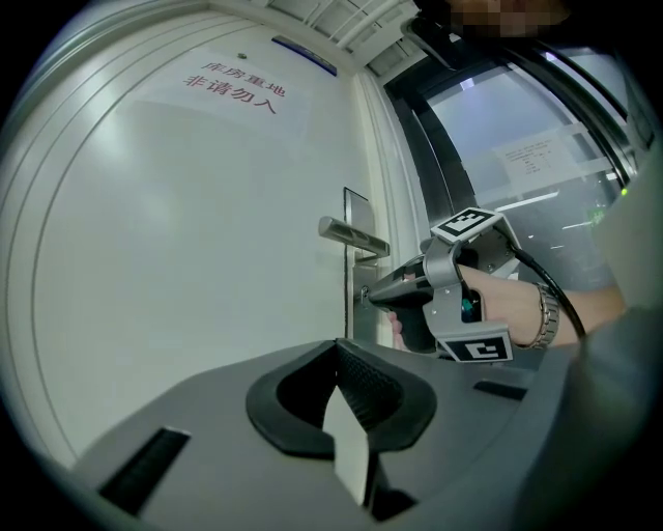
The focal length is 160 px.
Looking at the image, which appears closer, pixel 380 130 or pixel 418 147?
pixel 380 130

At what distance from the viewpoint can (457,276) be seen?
4.47 inches

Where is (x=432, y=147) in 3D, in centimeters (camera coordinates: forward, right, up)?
(65.1, 53.6, 62.8)

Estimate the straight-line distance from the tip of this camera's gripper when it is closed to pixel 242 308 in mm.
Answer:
116

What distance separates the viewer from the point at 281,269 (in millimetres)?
189

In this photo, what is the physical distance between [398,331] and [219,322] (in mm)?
206

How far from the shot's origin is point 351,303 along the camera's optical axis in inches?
9.78

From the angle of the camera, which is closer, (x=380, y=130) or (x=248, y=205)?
(x=248, y=205)

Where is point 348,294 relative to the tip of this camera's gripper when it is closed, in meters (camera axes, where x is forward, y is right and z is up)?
(0.138, 0.016, 0.005)

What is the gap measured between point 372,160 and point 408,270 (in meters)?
0.351

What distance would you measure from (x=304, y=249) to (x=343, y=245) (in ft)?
0.240

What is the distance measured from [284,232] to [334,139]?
0.273 m

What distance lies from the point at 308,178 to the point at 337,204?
0.217ft

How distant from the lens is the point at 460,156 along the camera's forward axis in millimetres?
560

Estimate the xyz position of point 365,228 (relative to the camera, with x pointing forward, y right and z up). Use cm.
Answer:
(30.0, 6.2, 6.9)

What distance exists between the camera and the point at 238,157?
0.565 feet

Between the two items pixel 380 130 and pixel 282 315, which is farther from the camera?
pixel 380 130

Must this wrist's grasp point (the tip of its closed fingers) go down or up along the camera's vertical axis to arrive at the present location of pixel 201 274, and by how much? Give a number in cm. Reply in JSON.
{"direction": "up", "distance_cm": 4.2}

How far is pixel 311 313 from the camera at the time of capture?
0.666 ft

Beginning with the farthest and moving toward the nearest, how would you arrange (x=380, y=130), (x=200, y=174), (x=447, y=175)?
(x=447, y=175), (x=380, y=130), (x=200, y=174)

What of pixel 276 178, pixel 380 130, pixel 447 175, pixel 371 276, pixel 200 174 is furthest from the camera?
pixel 447 175

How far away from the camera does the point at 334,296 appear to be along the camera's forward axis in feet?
0.756

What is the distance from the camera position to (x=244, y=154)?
178 mm

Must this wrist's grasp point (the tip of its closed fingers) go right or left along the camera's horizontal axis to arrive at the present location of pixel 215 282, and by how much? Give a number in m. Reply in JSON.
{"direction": "left", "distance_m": 0.131}

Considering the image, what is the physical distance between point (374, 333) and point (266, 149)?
1.176ft

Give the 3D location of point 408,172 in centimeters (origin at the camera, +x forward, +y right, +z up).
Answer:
(42.5, 23.6, 28.6)

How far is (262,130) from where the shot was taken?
0.655 feet
